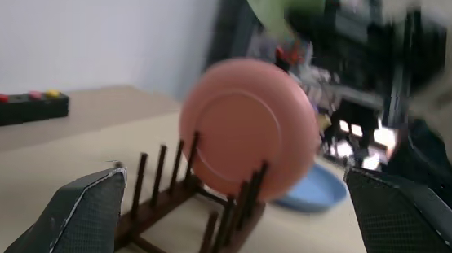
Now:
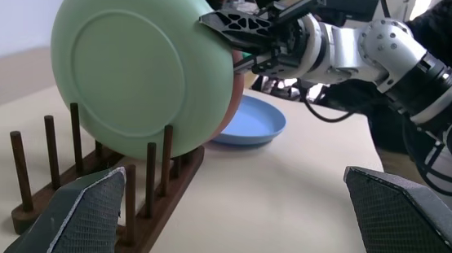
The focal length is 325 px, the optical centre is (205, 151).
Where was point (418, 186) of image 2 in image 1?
on the gripper
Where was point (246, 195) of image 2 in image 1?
out of view
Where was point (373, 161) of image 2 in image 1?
hidden
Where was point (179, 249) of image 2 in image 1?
out of view
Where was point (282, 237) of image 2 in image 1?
out of view
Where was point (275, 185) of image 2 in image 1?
out of view
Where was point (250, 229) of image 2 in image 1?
out of view
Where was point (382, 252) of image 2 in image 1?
on the gripper
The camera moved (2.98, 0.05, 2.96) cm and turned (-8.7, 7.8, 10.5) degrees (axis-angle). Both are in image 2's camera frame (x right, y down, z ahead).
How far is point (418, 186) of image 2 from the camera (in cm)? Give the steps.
Match in image 1: it moves with the camera, so can't triangulate
Estimated depth ≈ 7.5 cm
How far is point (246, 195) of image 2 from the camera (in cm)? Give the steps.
Match in image 1: out of view, so can't triangulate
Estimated depth ≈ 37.1 cm
